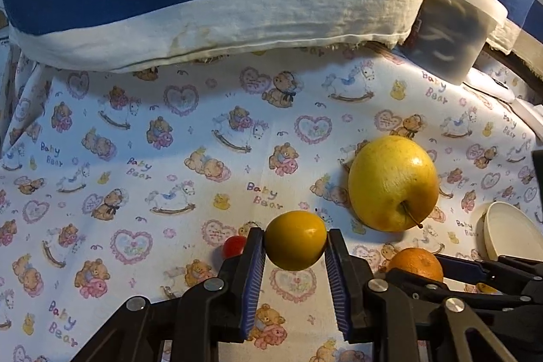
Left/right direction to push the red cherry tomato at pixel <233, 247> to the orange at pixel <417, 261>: right.
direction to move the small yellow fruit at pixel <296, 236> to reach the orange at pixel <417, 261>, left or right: right
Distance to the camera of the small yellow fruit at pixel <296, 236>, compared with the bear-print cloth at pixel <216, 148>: closer.
